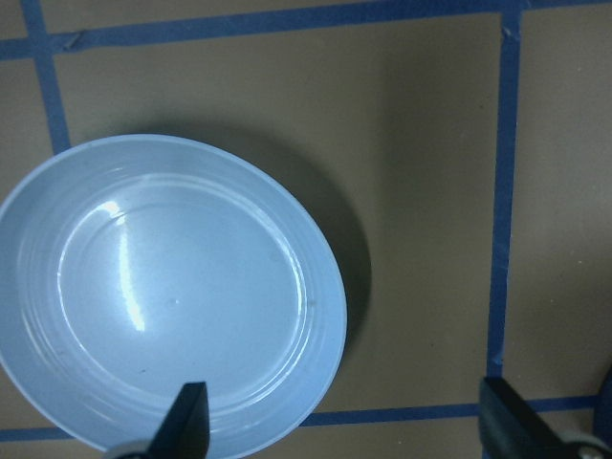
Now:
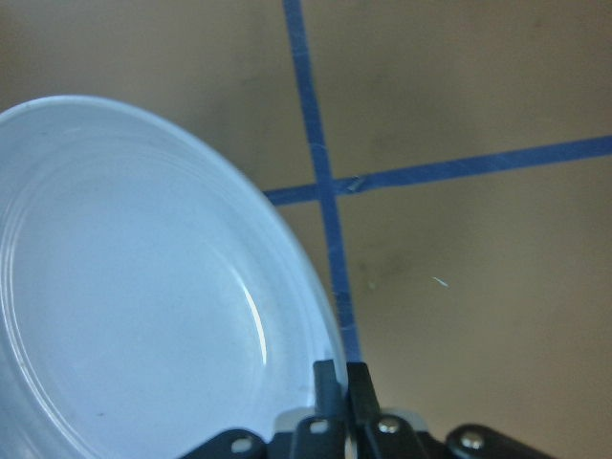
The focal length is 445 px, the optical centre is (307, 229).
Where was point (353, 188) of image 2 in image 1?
[70, 47]
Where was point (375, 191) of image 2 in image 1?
[95, 51]
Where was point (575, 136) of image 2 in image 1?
[298, 2]
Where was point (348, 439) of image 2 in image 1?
on the gripper
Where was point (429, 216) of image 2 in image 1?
[154, 84]
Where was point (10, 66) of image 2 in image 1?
out of view
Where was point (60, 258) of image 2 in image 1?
out of view
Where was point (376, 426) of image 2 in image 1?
on the gripper
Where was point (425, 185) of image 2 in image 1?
[147, 48]
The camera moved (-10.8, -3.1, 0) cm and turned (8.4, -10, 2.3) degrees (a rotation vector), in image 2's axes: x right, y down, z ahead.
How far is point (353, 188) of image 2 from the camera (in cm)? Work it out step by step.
In image 1: (70, 47)
Lens distortion: small
Corrected for the turn = (70, 47) rotated by (-8.4, 10, -2.3) degrees = (165, 136)
Disparity in x = 165 - 353 = -188 px
Pixels from centre = 165 - 307 = -142 px
Depth = (focal length * move right - pixels from centre * move ahead) / disparity = (445 * (-10.8) - (-142) * 0) / (-188) = (-4806 - 0) / (-188) = -4806 / (-188) = 25.6 cm
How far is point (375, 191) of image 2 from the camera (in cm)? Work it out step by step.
In image 1: (95, 51)
Lens distortion: small
Corrected for the turn = (95, 51) rotated by (-8.4, 10, -2.3) degrees = (186, 138)
Disparity in x = 186 - 375 = -189 px
Pixels from centre = 186 - 307 = -121 px
Depth = (focal length * move right - pixels from centre * move ahead) / disparity = (445 * (-10.8) - (-121) * 0) / (-189) = (-4806 - 0) / (-189) = -4806 / (-189) = 25.4 cm
